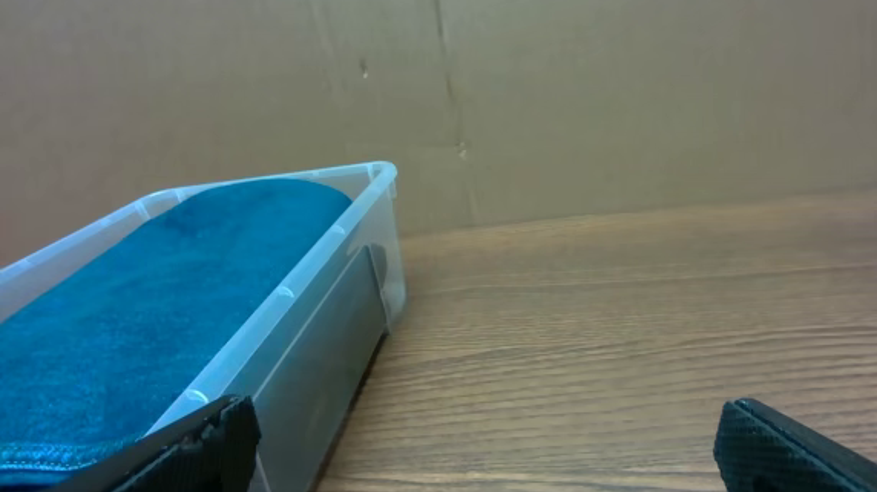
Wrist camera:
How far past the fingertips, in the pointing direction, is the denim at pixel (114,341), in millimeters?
158 mm
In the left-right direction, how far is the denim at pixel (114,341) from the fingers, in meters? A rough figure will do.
left: 0.21 m
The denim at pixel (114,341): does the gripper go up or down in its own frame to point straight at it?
down
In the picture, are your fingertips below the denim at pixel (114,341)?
yes
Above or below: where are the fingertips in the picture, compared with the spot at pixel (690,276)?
below
